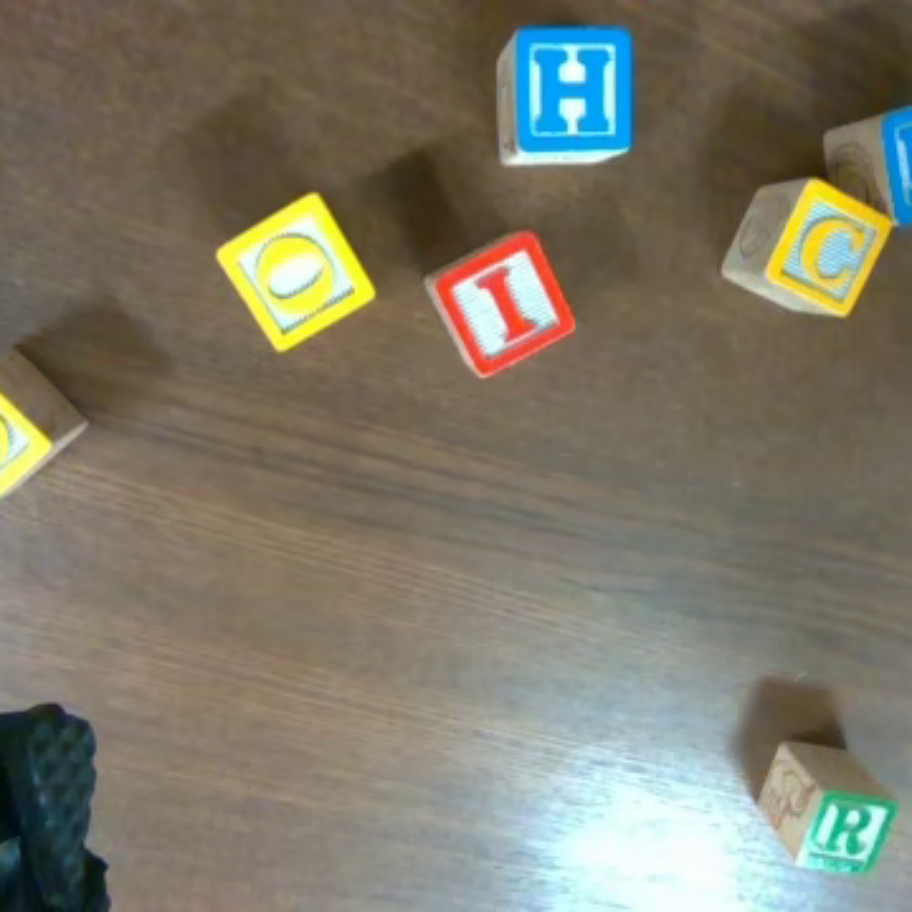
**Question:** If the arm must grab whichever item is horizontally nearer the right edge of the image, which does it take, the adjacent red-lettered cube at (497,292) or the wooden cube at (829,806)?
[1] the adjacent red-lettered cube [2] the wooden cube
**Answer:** 2

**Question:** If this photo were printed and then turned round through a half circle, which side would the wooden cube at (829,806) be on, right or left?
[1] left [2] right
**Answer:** 1

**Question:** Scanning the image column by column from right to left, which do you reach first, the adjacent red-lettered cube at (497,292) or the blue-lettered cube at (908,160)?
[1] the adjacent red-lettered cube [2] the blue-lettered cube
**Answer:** 2

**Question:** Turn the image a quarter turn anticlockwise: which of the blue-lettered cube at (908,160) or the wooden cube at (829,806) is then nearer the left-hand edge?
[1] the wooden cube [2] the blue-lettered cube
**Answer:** 2

